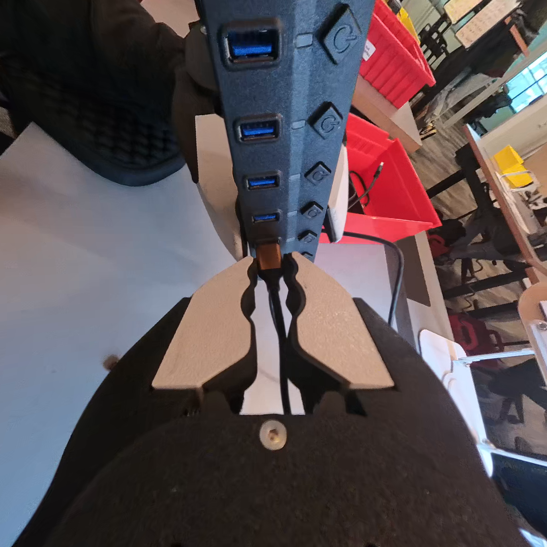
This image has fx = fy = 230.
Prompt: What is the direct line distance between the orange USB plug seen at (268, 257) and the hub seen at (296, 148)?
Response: 5.5 cm

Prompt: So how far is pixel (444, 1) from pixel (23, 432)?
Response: 707.4 cm

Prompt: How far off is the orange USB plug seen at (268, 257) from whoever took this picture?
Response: 12.7 cm

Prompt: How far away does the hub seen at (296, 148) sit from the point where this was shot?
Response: 9.2 cm

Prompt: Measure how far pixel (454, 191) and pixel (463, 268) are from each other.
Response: 194.2 cm

